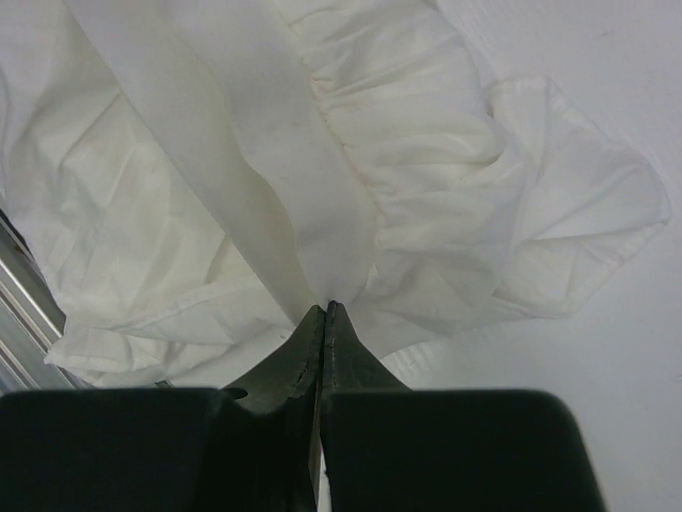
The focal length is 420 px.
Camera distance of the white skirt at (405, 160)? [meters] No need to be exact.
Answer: Approximately 0.18 m.
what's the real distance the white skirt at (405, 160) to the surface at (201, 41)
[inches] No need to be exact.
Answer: Approximately 4 in.
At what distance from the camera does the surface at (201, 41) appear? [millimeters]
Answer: Approximately 166 mm.
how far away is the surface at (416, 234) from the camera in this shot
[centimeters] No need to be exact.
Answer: Approximately 19 cm.
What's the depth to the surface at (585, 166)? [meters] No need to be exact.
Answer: Approximately 0.19 m.
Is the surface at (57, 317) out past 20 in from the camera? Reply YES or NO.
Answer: NO.
